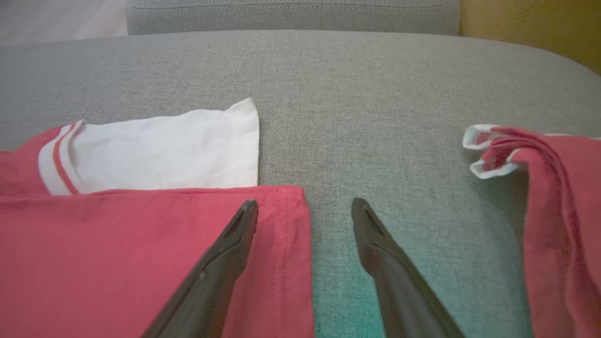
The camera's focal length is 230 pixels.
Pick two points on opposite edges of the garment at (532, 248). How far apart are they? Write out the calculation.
Real size ≈ 8.4 cm
Edges: (532, 132), (532, 321)
Size in pixels = 321 - 132 = 189 px
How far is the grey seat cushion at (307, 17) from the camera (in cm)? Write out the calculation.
Real size ≈ 51.2 cm
Edges: (127, 17), (458, 17)
Size in pixels = 458 - 127 = 331 px
Distance = focal length * real size / size in pixels = 230 * 51.2 / 331 = 35.6 cm
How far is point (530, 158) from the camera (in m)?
0.096
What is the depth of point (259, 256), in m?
0.109
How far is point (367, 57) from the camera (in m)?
0.198
